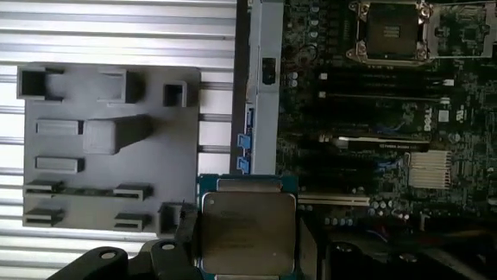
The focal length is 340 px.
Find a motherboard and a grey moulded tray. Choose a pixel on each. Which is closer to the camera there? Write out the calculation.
Motherboard: at (415, 54), depth ≈ 39.5 cm
Grey moulded tray: at (101, 137), depth ≈ 28.4 cm
Depths: 28.4 < 39.5
Closer: grey moulded tray
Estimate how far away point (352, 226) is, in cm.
39.9
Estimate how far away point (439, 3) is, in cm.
39.1
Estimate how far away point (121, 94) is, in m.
0.384
